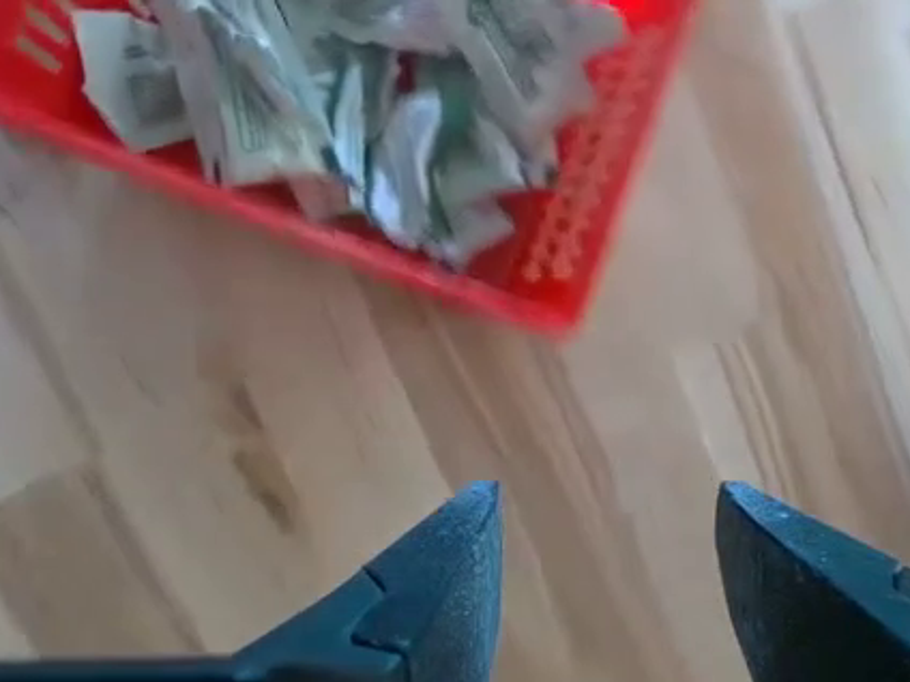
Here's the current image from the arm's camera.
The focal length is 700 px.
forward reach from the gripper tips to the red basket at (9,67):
81 millimeters.
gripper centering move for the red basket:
Left by 138 millimeters / up by 69 millimeters.
